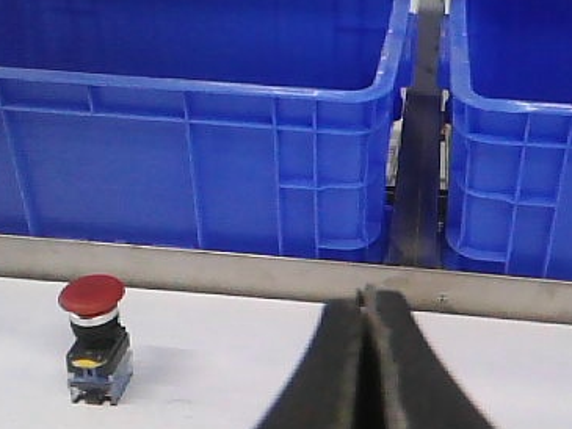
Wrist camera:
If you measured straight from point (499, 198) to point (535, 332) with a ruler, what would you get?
11 cm.
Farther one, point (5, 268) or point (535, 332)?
Point (5, 268).
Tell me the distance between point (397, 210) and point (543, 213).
14 cm.
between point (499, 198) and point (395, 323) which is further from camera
Point (499, 198).
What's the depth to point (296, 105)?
52 cm.
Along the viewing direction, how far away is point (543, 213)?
54 cm.
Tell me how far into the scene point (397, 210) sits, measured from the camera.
64 cm.
